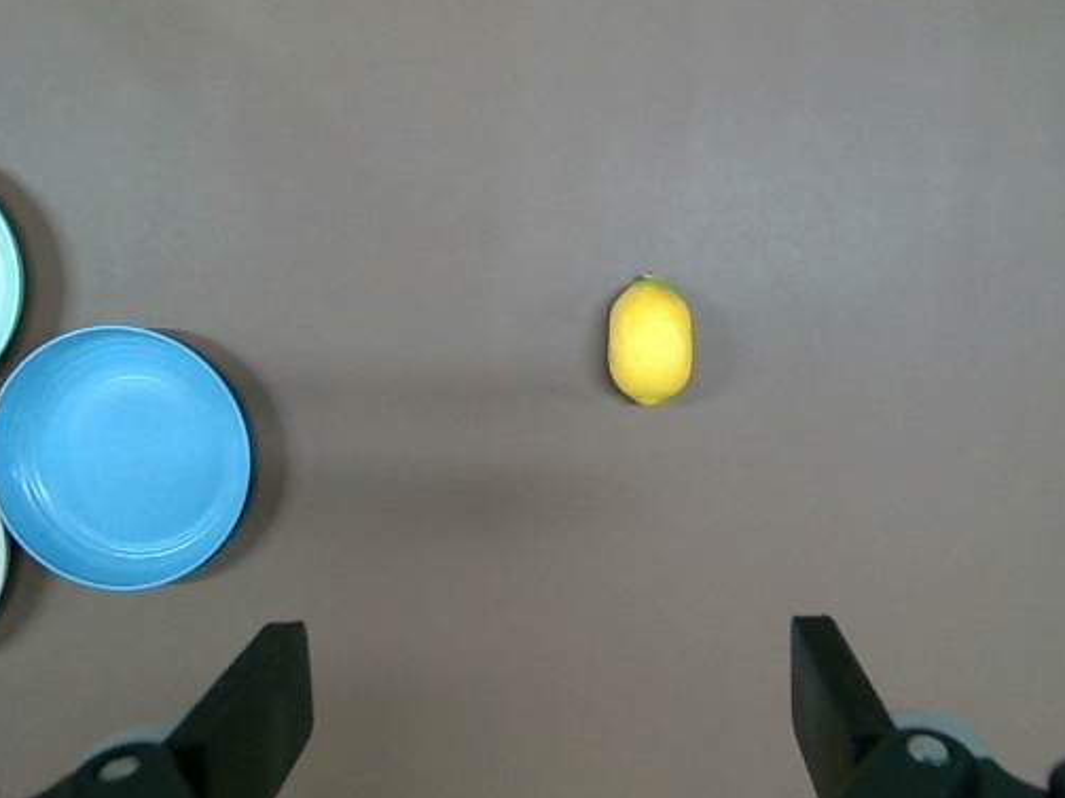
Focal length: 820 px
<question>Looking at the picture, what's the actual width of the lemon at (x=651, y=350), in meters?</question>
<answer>To fit around the lemon at (x=651, y=350), the fingers should spread 0.057 meters.</answer>
